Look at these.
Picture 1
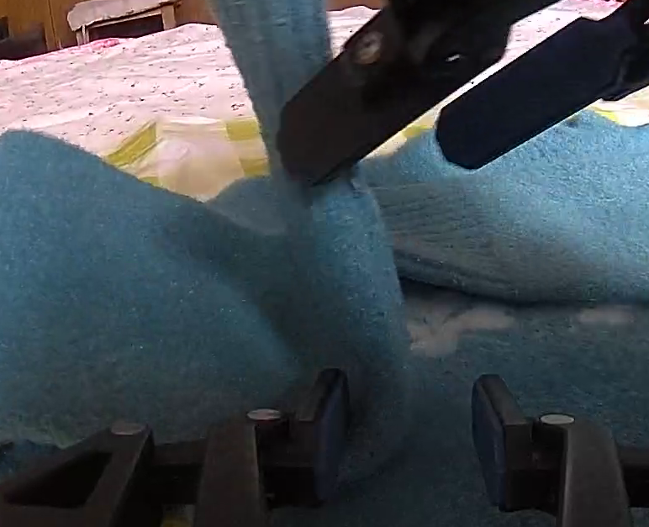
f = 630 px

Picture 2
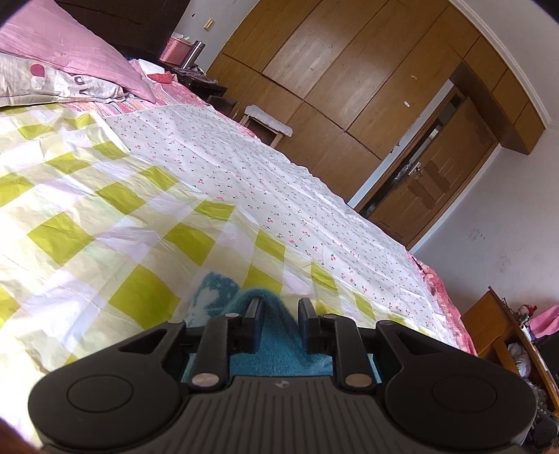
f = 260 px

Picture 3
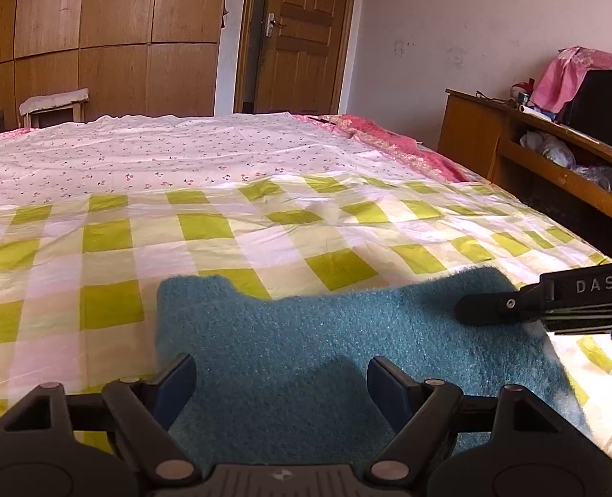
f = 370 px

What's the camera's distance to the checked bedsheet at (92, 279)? The distance between the lens and the checked bedsheet at (92, 279) is 28.9 centimetres.
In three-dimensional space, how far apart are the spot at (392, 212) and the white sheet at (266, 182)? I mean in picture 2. Going straight from the spot at (392, 212) to the white sheet at (266, 182) covers 231.7 centimetres.
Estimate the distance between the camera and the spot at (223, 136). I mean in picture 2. Along the camera's viewing axis, the spot at (223, 136) is 79.9 centimetres out.
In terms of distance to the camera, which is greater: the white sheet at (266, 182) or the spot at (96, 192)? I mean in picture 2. Looking at the white sheet at (266, 182) and the spot at (96, 192), the one further back is the white sheet at (266, 182).
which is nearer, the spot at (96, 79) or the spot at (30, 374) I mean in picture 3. For the spot at (96, 79) versus the spot at (30, 374), closer to the camera is the spot at (30, 374).
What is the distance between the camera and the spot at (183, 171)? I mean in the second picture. The spot at (183, 171) sits 46.9 centimetres from the camera.
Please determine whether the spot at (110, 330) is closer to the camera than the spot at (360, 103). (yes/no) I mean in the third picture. Yes.
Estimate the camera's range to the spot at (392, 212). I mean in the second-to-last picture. The spot at (392, 212) has a depth from the camera of 263.4 centimetres.
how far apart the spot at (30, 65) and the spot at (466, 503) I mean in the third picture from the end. As the crow flies, the spot at (30, 65) to the spot at (466, 503) is 112.0 centimetres.
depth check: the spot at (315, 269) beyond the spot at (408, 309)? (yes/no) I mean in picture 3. Yes.
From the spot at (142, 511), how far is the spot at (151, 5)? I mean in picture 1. The direct distance between the spot at (142, 511) and the spot at (151, 5) works out to 193.3 centimetres.
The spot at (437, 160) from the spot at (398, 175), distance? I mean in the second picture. The real-world distance between the spot at (437, 160) and the spot at (398, 175) is approximately 48.5 centimetres.
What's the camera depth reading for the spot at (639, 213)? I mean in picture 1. The spot at (639, 213) is at a depth of 27.3 centimetres.
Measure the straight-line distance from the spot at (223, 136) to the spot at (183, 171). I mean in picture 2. The distance from the spot at (223, 136) to the spot at (183, 171) is 39.5 centimetres.
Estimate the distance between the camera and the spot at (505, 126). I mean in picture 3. The distance between the lens and the spot at (505, 126) is 125.6 centimetres.
